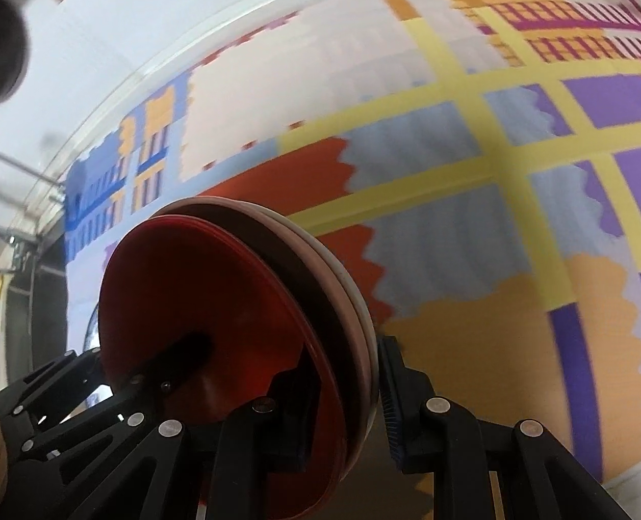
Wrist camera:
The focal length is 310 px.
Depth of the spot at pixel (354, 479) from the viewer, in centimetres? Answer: approx. 16.9 centimetres
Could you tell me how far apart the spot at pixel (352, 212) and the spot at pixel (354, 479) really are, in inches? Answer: approx. 7.2 inches
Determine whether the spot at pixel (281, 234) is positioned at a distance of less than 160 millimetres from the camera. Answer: yes
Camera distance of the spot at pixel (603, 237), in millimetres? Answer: approx. 145 millimetres
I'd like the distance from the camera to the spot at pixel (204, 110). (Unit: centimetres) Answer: approx. 31.8 centimetres
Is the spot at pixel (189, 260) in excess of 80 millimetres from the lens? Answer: yes
